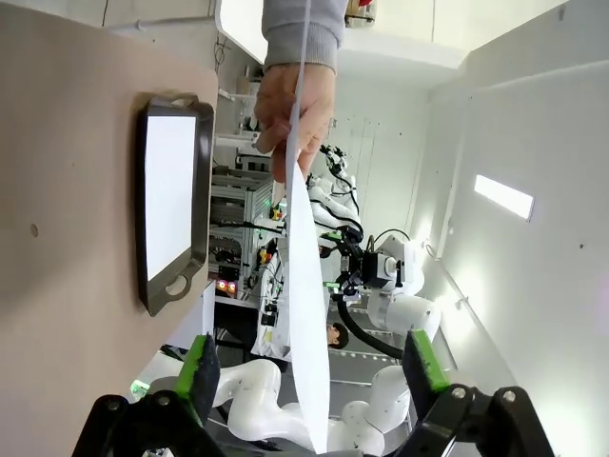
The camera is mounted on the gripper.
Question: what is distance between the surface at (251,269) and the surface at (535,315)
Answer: 2.05 meters.

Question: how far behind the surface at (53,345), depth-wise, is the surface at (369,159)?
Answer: 5.05 meters.

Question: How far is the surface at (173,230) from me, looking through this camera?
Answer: 0.68 meters.

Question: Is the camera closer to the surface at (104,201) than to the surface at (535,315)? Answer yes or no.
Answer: Yes.

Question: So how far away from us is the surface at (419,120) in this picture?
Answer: 5.08 meters.

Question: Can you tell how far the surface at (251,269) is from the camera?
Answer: 2.39 meters.

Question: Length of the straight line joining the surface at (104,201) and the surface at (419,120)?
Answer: 5.39 meters.

